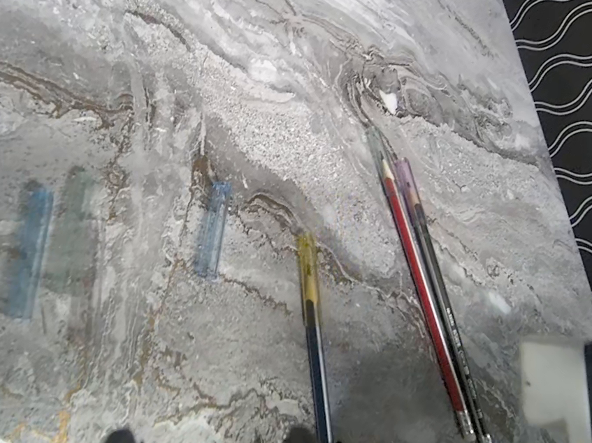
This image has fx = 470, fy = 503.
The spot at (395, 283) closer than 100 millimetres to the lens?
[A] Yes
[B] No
B
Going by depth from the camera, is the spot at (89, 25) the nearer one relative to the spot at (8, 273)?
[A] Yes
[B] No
B
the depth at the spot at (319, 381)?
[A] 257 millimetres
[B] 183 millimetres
A
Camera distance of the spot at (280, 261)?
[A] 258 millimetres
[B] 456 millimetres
A
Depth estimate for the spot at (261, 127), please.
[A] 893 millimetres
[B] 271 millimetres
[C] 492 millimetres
B
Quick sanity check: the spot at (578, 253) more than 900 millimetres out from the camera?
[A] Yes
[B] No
B
